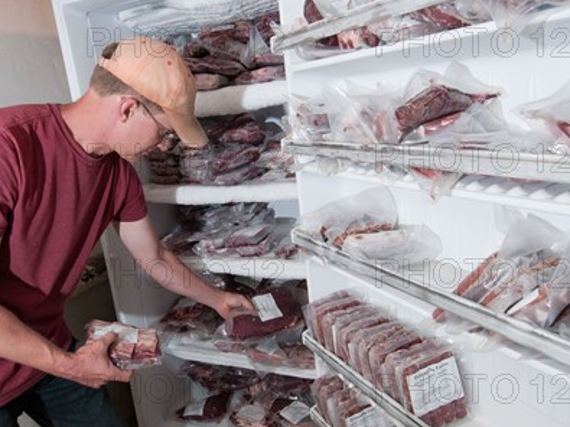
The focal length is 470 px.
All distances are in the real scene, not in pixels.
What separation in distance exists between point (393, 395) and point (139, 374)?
1.12m

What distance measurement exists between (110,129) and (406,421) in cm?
99

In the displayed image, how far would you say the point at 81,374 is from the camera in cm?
117

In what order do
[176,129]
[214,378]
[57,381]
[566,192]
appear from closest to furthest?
1. [566,192]
2. [176,129]
3. [57,381]
4. [214,378]

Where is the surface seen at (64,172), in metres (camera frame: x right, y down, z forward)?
(-0.59, -0.11, 1.20)

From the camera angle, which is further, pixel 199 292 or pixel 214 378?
pixel 214 378

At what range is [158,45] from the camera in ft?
3.83

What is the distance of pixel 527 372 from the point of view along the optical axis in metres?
1.21

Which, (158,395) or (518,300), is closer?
(518,300)

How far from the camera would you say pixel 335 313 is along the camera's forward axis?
53.8 inches

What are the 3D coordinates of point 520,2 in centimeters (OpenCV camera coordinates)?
(34, -31, 73)

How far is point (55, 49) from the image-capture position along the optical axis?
6.99 feet

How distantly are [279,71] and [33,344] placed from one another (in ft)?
3.32

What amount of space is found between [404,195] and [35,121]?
98 cm

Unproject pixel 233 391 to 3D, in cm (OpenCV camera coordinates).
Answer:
(-23, 77, 208)

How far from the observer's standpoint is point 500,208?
106 centimetres

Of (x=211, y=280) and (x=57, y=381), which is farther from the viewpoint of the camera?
(x=211, y=280)

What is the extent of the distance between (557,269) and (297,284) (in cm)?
114

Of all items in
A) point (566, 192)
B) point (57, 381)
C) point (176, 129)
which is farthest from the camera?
point (57, 381)

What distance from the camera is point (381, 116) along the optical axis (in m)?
0.99

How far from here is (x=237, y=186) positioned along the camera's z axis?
1.50m

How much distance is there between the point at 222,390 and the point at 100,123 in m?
1.35

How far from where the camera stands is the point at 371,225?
1252 mm
